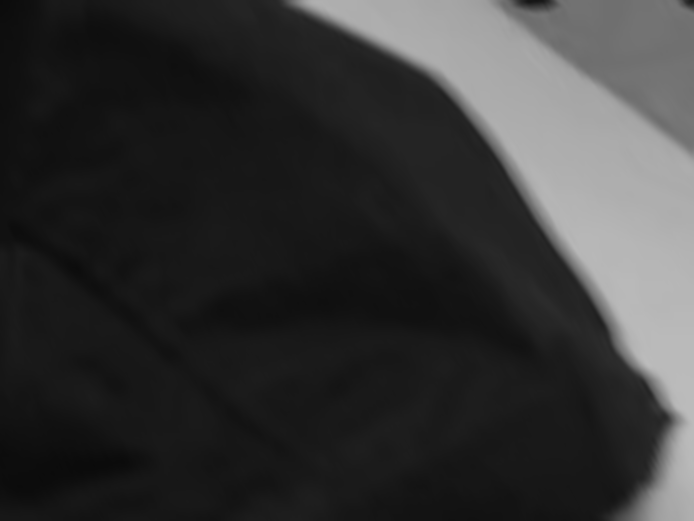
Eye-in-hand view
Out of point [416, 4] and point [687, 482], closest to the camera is point [687, 482].
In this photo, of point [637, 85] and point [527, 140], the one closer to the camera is point [527, 140].
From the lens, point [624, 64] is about 30 in away.
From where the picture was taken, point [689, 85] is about 29 in away.
